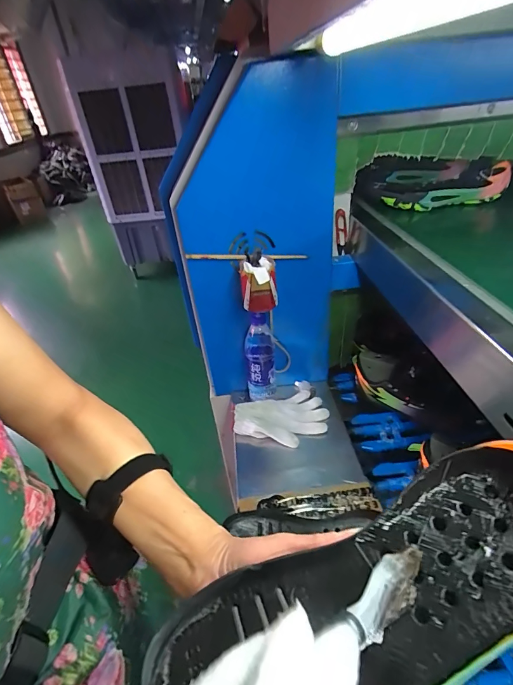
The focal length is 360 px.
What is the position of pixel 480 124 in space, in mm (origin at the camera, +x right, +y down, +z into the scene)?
(385, -374, 623)

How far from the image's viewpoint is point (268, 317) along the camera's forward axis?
2.474 feet

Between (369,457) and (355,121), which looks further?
(369,457)

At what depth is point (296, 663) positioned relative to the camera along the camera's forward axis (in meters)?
0.155

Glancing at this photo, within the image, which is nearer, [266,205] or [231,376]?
[266,205]

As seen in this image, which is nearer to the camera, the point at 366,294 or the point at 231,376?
the point at 366,294

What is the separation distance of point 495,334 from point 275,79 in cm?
47.1

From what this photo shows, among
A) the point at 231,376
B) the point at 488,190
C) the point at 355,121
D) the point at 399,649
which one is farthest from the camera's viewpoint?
the point at 231,376

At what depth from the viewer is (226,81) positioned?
0.604 meters

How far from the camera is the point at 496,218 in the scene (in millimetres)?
705

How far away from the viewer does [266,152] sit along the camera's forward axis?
67.9cm

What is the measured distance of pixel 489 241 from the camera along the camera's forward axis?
739 mm

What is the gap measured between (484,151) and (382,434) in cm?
57.9

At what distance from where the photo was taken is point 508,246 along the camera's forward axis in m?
0.737

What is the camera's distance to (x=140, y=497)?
31.7 cm

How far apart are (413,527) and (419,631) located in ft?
0.167

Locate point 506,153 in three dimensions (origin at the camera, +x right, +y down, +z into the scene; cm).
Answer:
(46.0, -34.8, 66.8)

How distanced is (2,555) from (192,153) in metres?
0.743

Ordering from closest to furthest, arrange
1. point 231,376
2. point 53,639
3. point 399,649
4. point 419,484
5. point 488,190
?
1. point 399,649
2. point 419,484
3. point 53,639
4. point 488,190
5. point 231,376

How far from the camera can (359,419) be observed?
0.810 meters

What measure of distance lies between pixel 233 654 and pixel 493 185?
801 mm

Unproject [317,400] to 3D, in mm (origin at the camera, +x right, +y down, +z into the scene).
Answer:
(136, 129, 813)

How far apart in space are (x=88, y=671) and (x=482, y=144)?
2.923 feet
